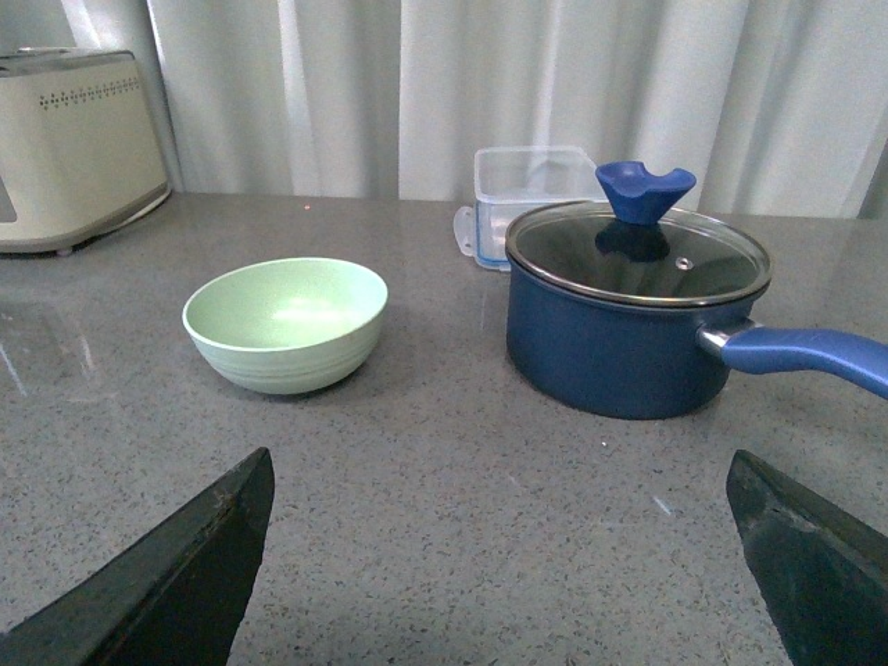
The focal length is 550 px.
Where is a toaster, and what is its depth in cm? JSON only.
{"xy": [81, 163], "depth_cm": 56.0}
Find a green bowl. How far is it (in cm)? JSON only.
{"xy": [282, 326], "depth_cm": 41.5}
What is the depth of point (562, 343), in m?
0.328
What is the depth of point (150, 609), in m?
0.065
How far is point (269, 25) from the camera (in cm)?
63.9
